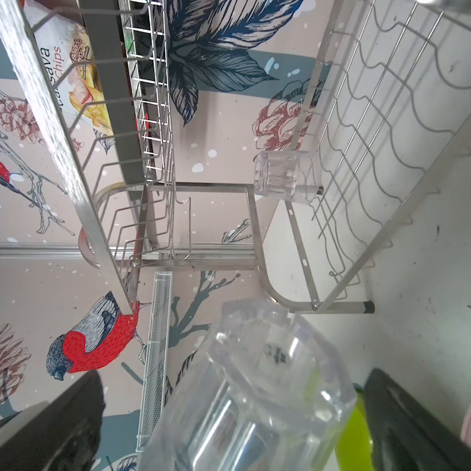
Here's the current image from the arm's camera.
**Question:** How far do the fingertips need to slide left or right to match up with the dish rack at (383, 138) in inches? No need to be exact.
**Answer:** 8 in to the right

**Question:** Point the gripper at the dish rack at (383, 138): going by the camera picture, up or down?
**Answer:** up

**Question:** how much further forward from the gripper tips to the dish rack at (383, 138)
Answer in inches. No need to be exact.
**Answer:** 12 in

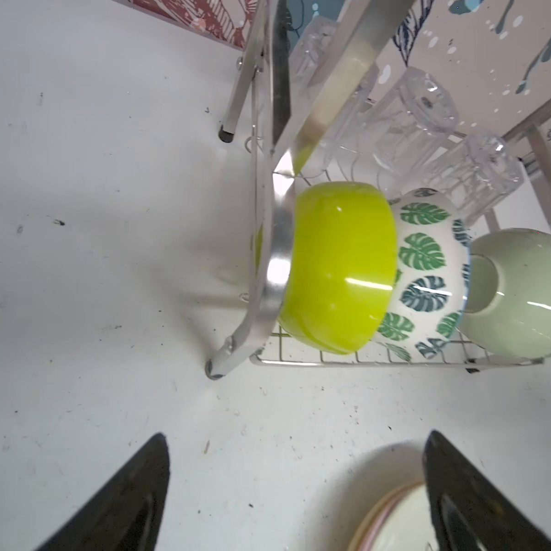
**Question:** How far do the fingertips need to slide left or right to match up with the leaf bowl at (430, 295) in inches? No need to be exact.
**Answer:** 3 in to the right

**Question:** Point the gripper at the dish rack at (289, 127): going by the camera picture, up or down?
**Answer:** up

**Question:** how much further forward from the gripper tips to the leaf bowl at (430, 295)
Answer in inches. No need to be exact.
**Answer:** 4 in

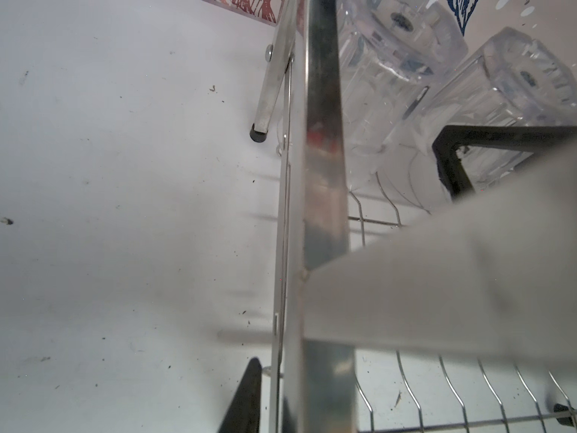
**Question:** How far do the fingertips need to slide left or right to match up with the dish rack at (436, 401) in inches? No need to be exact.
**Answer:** 5 in to the right

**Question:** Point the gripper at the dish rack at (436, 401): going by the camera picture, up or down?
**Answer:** down

